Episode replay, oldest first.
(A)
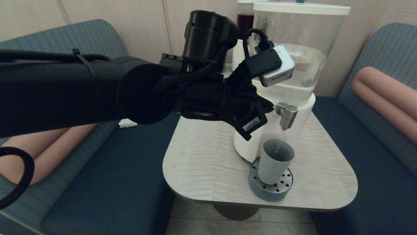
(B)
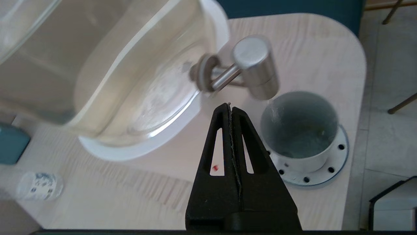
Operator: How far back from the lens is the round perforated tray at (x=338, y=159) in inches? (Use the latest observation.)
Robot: about 11.0in
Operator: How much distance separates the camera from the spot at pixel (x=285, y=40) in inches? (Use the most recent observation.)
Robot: about 17.7in
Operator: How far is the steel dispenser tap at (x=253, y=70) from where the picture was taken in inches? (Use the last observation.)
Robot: about 5.4in
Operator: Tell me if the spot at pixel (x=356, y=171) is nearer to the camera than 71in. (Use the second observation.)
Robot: yes
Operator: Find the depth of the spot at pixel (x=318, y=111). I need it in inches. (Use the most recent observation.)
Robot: about 9.2in
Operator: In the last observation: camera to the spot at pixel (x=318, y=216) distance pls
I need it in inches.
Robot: about 12.0in
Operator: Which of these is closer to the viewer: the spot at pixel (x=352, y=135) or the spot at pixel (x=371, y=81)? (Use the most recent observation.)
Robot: the spot at pixel (x=352, y=135)
